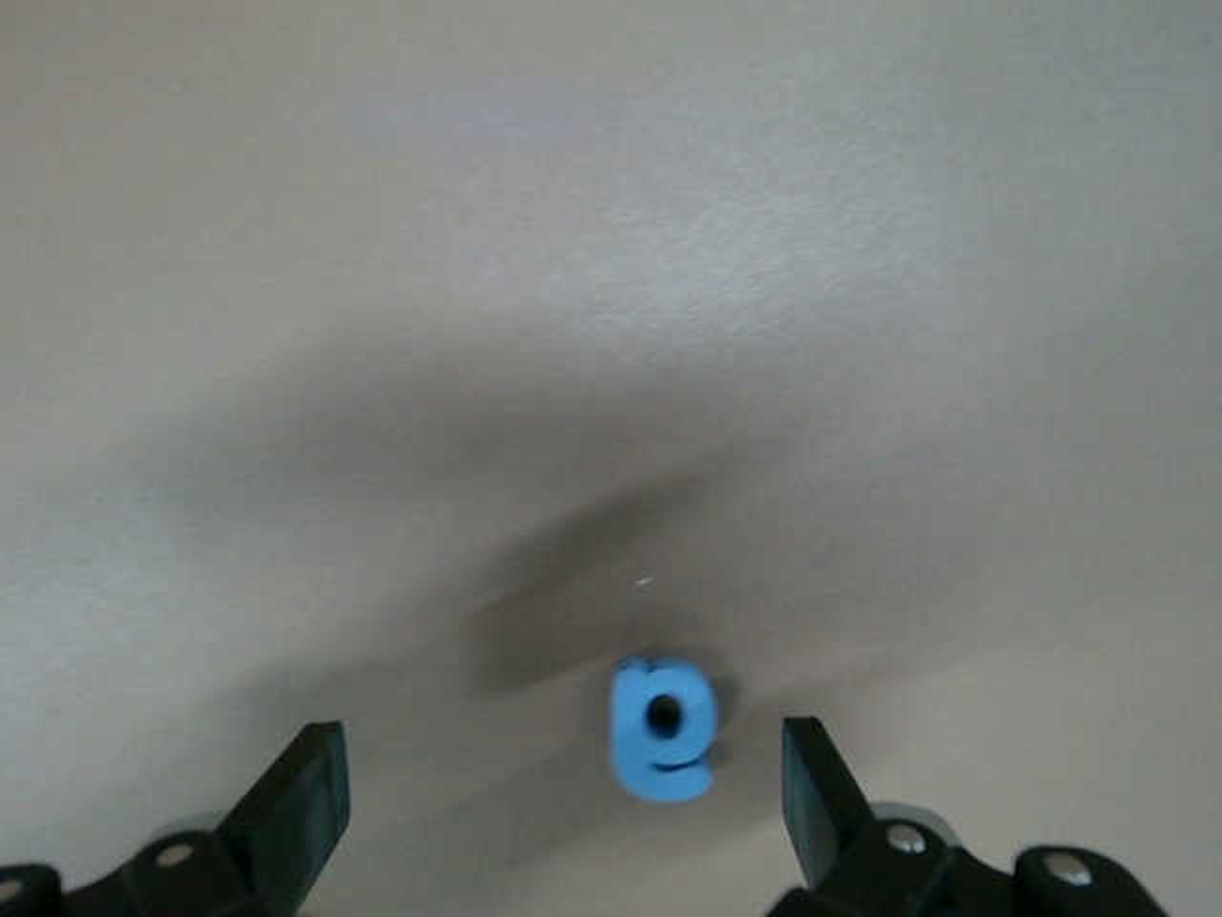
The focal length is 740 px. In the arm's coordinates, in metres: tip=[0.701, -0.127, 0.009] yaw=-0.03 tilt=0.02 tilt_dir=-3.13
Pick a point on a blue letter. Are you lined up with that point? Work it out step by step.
Blue letter: at (663, 705)
Spot straight below the gripper: (570, 705)
Offset right in the picture ≈ 0.022 m
Offset up in the picture ≈ 0.000 m
Picture right, in the arm's axes = (cos(yaw), sin(yaw)) = (cos(-0.03), sin(-0.03)) = (1.000, -0.030)
Picture up, in the arm's axes = (-sin(yaw), cos(yaw)) = (0.030, 1.000)
Move = offset right × picture right + offset up × picture up = 0.022 × (1.000, -0.030) + 0.000 × (0.030, 1.000) = (0.022, -0.001) m
New position = tip + move = (0.701, -0.127) + (0.022, -0.001) = (0.723, -0.128) m
Distance to move = √(0.022² + (-0.001)²) = 0.022 m
Lined up (within 0.02 m)? 0.022 ≥ 0.02, so no
